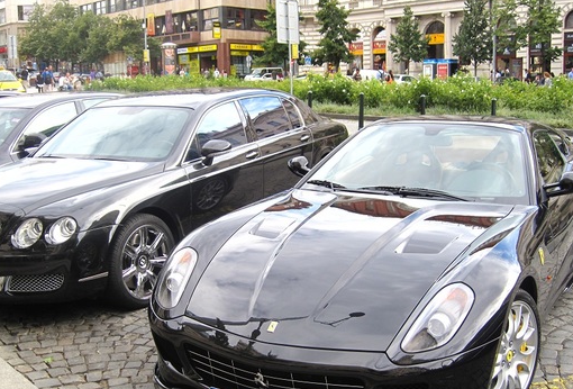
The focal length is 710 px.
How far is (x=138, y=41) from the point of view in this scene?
6743 cm

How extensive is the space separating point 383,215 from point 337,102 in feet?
71.2

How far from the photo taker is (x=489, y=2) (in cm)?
5291

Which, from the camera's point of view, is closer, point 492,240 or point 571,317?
point 492,240

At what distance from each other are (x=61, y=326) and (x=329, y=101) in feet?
69.4

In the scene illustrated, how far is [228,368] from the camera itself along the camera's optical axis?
3166mm

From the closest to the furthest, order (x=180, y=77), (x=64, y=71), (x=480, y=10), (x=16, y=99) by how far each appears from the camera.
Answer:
(x=16, y=99), (x=180, y=77), (x=480, y=10), (x=64, y=71)

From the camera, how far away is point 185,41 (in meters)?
69.2

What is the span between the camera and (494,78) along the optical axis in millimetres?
41648

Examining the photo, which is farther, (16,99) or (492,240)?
(16,99)

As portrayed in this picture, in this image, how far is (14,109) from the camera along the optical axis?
8.24 m

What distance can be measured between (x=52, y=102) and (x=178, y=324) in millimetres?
5861

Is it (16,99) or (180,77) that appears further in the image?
(180,77)

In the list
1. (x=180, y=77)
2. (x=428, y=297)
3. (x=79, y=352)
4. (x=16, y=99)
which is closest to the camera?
(x=428, y=297)

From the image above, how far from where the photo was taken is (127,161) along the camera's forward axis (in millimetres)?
5813

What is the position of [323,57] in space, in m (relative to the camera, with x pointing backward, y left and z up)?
(-53.85, -2.76, 10.34)

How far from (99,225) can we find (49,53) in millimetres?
73829

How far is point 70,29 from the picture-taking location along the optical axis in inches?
2772

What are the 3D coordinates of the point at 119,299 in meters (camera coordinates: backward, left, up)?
(-5.09, 1.20, -0.75)

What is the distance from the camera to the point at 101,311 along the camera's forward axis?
5232 mm

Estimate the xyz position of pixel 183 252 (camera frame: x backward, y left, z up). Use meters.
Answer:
(-3.84, 0.56, -0.31)

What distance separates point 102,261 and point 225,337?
2035 millimetres

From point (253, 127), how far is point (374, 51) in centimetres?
5686
